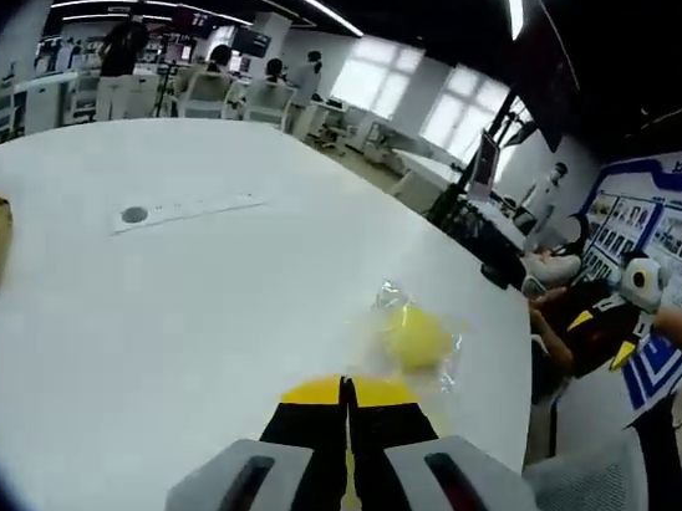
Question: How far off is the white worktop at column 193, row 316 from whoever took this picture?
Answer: 22.8 centimeters

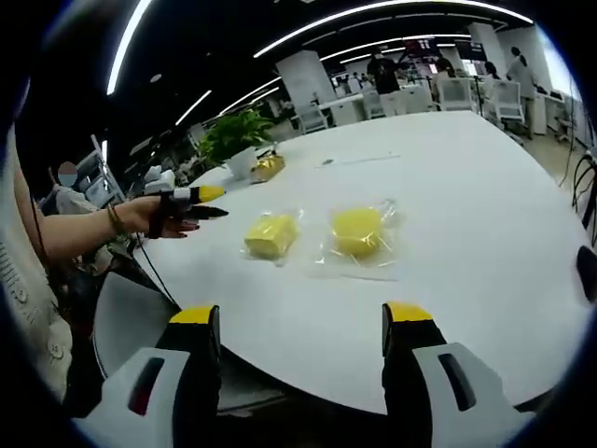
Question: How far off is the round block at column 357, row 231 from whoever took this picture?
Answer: 28.1 centimeters

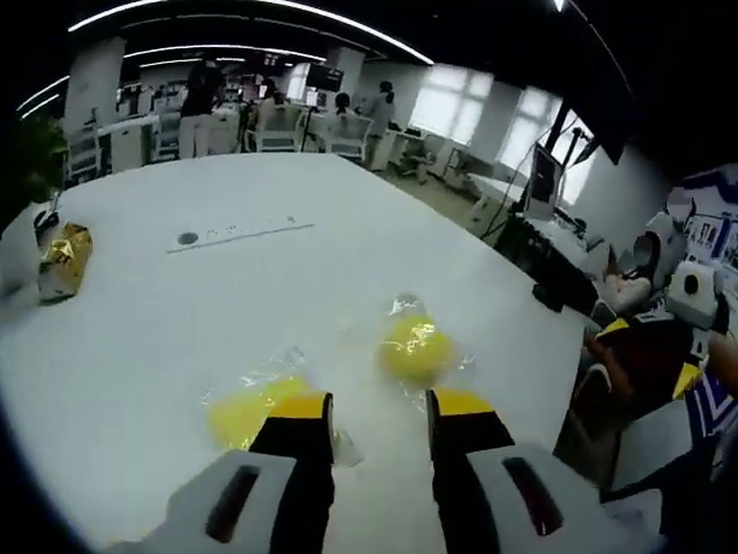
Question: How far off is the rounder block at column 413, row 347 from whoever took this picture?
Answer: 27.2 centimeters

